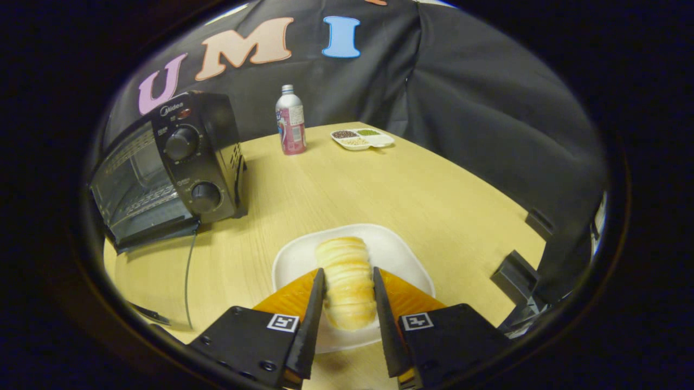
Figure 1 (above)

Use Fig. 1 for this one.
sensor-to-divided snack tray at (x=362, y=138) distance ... 0.434 metres
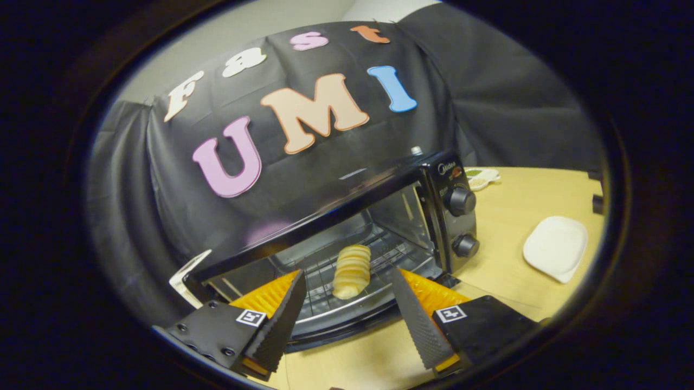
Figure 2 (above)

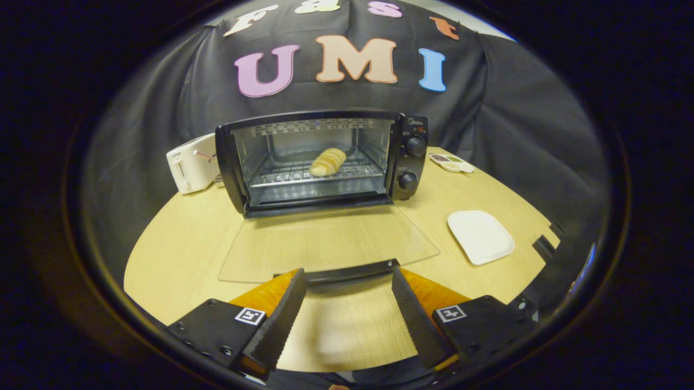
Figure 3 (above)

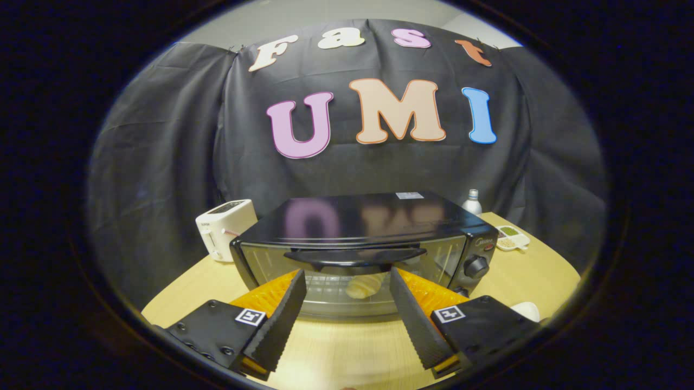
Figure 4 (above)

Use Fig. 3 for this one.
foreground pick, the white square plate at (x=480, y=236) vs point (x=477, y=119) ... The white square plate at (x=480, y=236)
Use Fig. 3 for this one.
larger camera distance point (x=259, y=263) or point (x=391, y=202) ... Point (x=391, y=202)
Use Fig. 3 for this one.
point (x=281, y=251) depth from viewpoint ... 0.236 metres
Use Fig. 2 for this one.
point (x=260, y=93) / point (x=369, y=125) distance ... 0.492 metres
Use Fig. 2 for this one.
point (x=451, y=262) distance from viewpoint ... 0.187 metres
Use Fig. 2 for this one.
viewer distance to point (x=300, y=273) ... 0.132 metres
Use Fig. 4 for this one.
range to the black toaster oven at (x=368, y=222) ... 0.221 metres
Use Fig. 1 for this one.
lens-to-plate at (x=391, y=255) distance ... 0.164 metres
